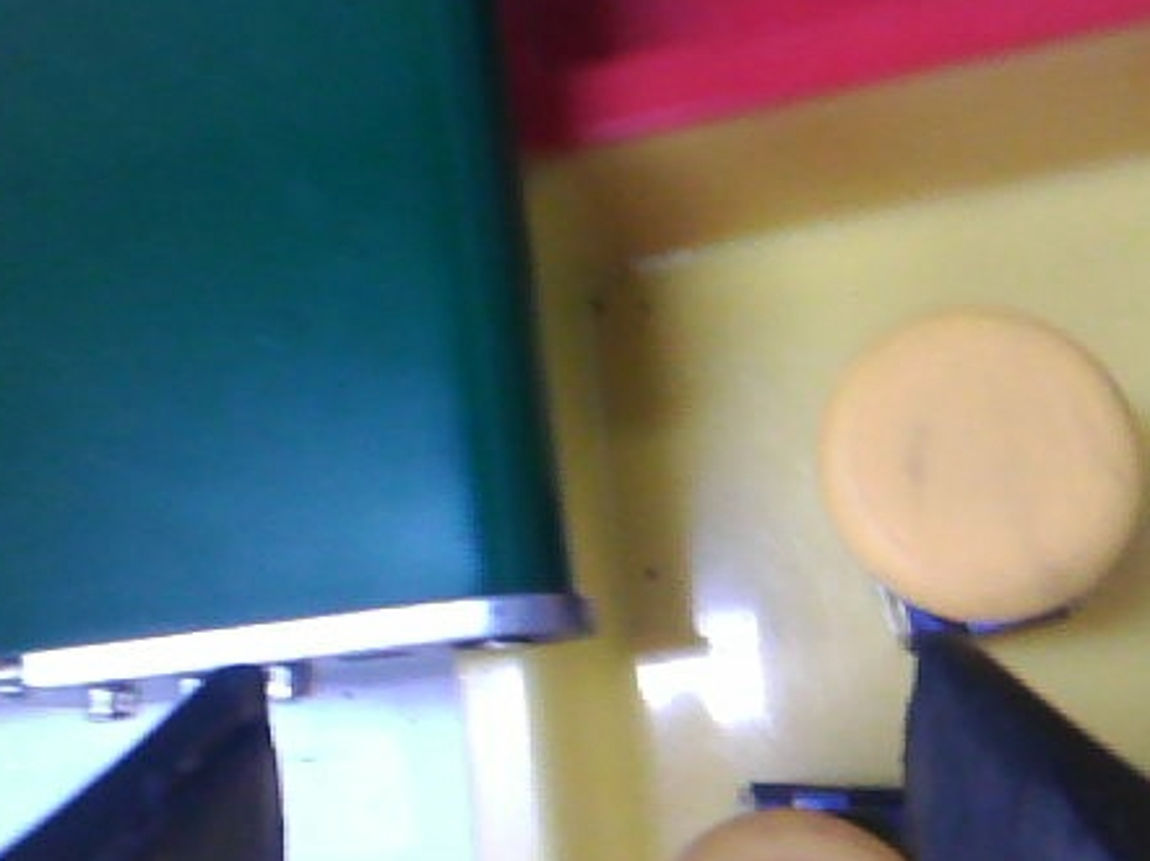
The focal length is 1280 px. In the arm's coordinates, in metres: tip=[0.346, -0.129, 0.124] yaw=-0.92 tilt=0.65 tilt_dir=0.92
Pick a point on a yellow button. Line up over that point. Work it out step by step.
Yellow button: pixel (979, 448)
Where the gripper would land: (741, 748)
Offset right in the image ≈ 0.037 m
Offset up in the image ≈ 0.034 m
Image right, in the arm's axes = (cos(yaw), sin(yaw)) = (cos(-0.92), sin(-0.92)) = (0.606, -0.796)
Image up, in the arm's axes = (-sin(yaw), cos(yaw)) = (0.796, 0.606)
Move = offset right × image right + offset up × image up = 0.037 × (0.606, -0.796) + 0.034 × (0.796, 0.606) = (0.049, -0.009) m
Goal = tip + move = (0.346, -0.129) + (0.049, -0.009) = (0.395, -0.138) m
Distance to move = √(0.049² + (-0.009)²) = 0.050 m
Already lined up (within 0.02 m)? 0.050 ≥ 0.02, so no
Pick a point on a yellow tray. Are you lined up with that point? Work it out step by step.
Yellow tray: pixel (1122, 188)
Where the gripper would land: (741, 748)
Offset right in the image ≈ 0.073 m
Offset up in the image ≈ 0.096 m
Image right, in the arm's axes = (cos(yaw), sin(yaw)) = (cos(-0.92), sin(-0.92)) = (0.606, -0.796)
Image up, in the arm's axes = (-sin(yaw), cos(yaw)) = (0.796, 0.606)
Move = offset right × image right + offset up × image up = 0.073 × (0.606, -0.796) + 0.096 × (0.796, 0.606) = (0.121, 0.000) m
Goal = tip + move = (0.346, -0.129) + (0.121, 0.000) = (0.467, -0.129) m
Distance to move = √(0.121² + 0.000²) = 0.121 m
Lined up (within 0.02 m)? 0.121 ≥ 0.02, so no
